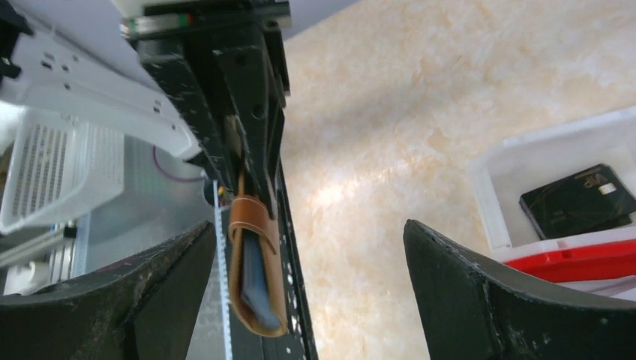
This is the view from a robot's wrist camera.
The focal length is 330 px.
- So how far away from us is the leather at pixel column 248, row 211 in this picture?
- about 18.8 centimetres
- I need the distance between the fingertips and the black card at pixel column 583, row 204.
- about 33.8 centimetres
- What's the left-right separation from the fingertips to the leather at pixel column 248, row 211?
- left by 3.6 centimetres
